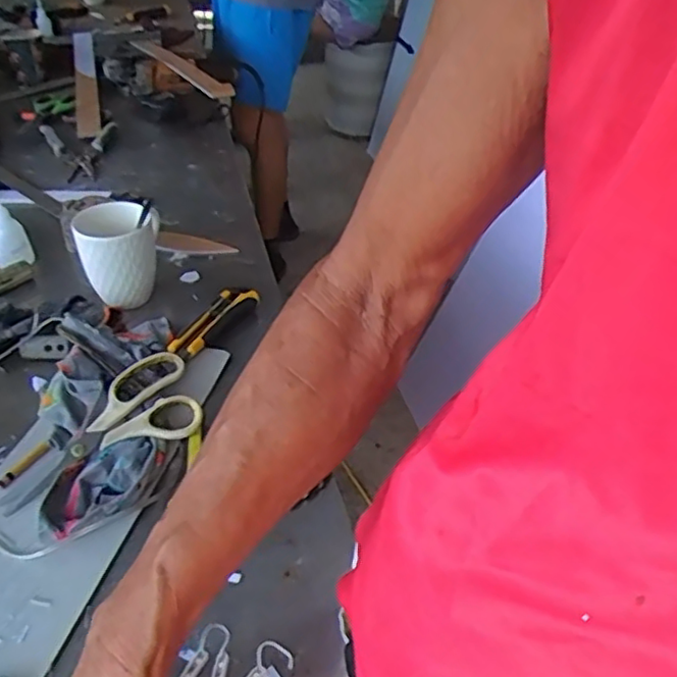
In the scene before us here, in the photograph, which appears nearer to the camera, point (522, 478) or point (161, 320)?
point (522, 478)

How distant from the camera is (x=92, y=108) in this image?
3.864 feet

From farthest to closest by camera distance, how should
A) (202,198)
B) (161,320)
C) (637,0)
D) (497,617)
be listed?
(202,198) > (161,320) > (497,617) > (637,0)

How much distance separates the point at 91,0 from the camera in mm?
1951

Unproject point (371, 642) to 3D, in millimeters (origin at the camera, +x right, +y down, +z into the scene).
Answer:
(15, 142, 304)

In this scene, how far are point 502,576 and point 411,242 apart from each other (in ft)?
0.547

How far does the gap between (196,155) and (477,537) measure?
38.53 inches

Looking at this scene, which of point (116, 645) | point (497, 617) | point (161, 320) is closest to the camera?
point (497, 617)

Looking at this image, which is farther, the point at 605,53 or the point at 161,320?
the point at 161,320

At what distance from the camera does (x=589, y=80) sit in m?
0.222

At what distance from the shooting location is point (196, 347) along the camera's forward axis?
26.76 inches

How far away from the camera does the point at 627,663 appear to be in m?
0.214

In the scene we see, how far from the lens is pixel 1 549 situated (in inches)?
19.71

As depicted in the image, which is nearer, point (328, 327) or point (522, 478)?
point (522, 478)

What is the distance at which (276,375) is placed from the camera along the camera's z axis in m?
0.363

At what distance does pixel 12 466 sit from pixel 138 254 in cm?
26.3

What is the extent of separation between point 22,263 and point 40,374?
20.9 cm

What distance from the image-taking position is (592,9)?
0.217 metres

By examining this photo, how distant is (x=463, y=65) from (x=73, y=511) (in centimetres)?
43.5

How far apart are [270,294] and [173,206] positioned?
250 millimetres

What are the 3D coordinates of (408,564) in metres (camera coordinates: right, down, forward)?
(0.030, 0.098, 0.284)

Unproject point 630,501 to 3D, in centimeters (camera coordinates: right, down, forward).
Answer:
(9.7, 5.4, 21.7)

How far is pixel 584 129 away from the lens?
0.744 feet
